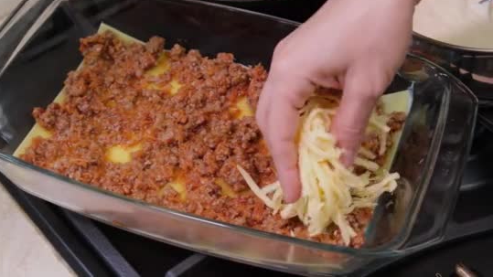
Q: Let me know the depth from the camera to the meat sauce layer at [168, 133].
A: About 64.0 cm.
